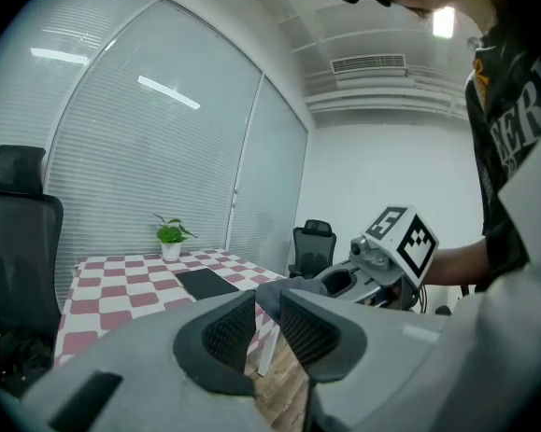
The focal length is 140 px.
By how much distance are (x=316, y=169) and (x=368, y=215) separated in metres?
0.927

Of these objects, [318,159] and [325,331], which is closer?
[325,331]

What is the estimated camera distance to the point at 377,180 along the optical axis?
1554 mm

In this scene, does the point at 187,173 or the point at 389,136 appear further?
the point at 389,136

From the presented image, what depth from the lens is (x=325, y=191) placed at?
181.4cm

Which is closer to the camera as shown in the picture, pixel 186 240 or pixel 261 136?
pixel 186 240

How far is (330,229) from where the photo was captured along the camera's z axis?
5.031ft

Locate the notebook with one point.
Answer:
[206, 283]

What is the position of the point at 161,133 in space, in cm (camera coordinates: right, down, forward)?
(-57.0, -44.2, 57.5)

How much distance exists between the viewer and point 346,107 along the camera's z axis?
159.9 centimetres

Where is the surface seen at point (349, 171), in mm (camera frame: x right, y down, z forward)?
(1058, -608, 1711)

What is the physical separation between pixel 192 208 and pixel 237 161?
0.485m

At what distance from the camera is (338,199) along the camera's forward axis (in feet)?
5.696

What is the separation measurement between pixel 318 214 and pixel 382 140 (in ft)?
4.696

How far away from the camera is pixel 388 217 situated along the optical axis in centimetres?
15.1

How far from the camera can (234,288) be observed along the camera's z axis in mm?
464

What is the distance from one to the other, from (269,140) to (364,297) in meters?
1.431

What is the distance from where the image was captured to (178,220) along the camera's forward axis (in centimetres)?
65.7
